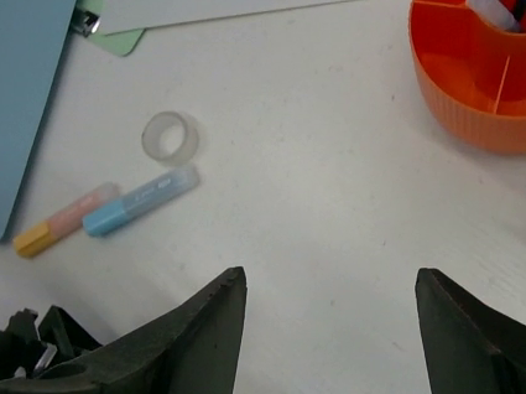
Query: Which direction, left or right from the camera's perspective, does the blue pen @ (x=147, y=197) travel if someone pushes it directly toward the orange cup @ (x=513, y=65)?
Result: Right
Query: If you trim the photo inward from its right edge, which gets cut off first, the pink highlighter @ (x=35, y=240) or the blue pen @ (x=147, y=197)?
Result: The blue pen
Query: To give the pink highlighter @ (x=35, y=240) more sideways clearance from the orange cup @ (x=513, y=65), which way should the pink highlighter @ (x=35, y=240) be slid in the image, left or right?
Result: Left
